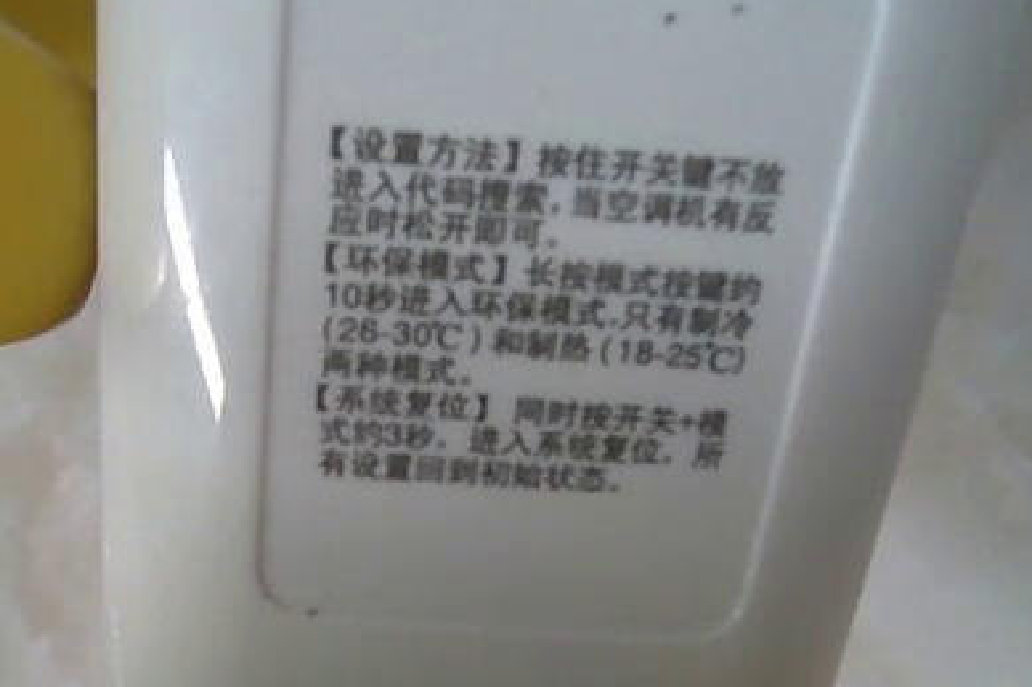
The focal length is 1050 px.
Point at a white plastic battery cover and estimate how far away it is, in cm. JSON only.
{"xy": [542, 152], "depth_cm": 5.8}
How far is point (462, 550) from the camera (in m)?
0.065
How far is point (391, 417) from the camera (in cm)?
6.2
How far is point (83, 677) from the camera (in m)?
0.281
